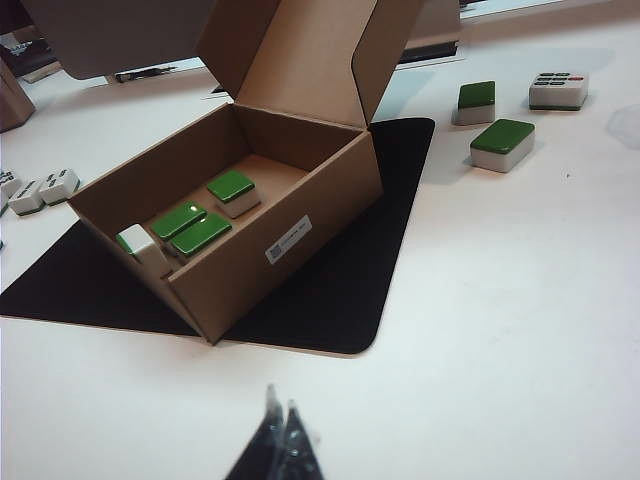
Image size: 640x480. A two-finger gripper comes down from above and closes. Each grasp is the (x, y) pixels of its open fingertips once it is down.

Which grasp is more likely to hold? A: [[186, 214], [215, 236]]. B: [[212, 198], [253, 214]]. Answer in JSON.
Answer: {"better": "B", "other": "misses"}

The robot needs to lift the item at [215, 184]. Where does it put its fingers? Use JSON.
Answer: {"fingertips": [[209, 209], [261, 189]]}

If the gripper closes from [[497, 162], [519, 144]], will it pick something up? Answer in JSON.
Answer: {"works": false, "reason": "too_narrow"}

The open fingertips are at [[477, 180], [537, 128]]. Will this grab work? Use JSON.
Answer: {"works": true}

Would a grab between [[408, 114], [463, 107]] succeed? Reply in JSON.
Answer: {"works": false, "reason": "finger_hits_object"}

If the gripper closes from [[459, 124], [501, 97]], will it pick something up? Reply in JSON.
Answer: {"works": true}

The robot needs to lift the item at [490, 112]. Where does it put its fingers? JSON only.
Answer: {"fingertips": [[448, 112], [507, 105]]}

